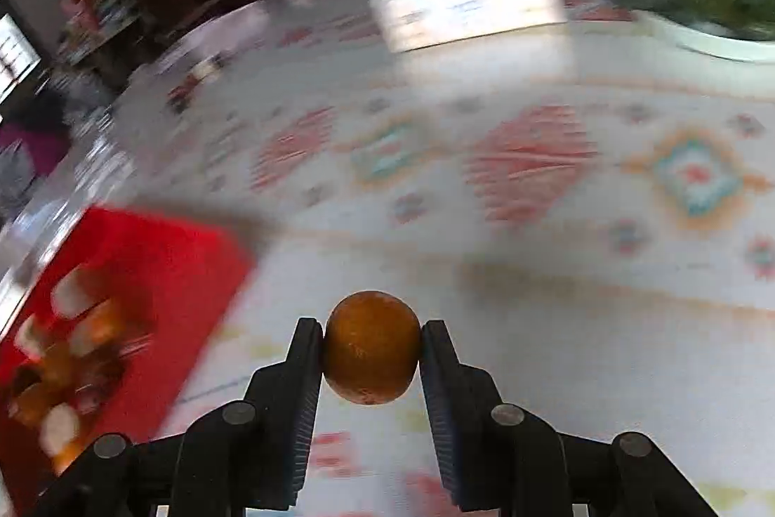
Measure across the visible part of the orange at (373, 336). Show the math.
Physical span ≈ 3.1 cm
Opposite edges: (366, 404), (378, 291)
Apparent span = √((378 - 366)² + (404 - 291)²) = 114 px
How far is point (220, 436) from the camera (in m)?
0.068
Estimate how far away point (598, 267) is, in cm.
16.5
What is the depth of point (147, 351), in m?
0.194
